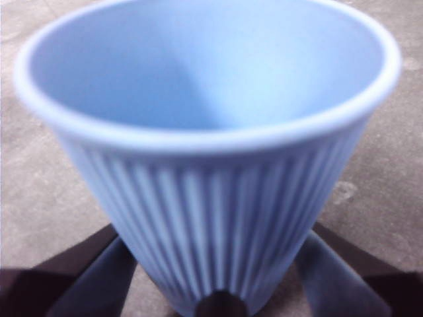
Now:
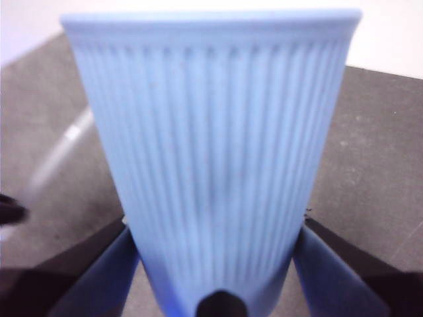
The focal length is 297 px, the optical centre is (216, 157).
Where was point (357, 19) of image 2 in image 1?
moved
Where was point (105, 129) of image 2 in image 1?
moved
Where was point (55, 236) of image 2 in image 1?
out of view
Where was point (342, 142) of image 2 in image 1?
out of view
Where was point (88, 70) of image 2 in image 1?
moved
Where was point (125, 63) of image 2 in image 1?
moved
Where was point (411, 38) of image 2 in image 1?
out of view
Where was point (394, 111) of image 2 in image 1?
out of view
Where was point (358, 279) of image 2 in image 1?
on the gripper
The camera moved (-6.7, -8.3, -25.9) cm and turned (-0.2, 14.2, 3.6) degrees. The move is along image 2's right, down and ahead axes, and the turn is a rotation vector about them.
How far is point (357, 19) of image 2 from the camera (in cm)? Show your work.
Match in image 1: it moved, so can't triangulate
Depth ≈ 5.8 cm
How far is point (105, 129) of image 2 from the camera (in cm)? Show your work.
Match in image 1: it moved, so can't triangulate
Depth ≈ 6.9 cm
